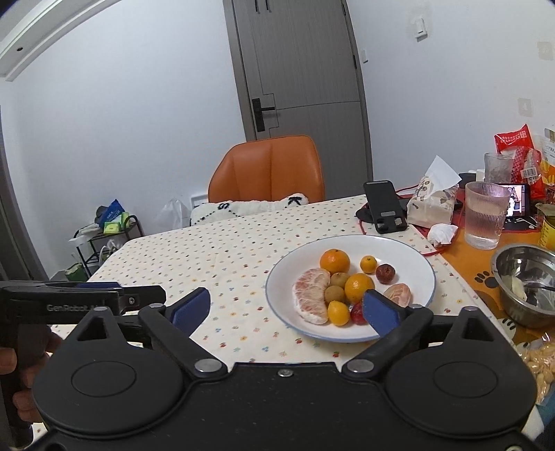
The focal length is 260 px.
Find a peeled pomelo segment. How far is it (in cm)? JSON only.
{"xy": [309, 288], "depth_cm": 31.3}
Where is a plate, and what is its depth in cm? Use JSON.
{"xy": [413, 270], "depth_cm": 30.4}
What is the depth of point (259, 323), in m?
0.305
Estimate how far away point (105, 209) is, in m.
1.754
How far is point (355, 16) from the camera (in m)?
1.304
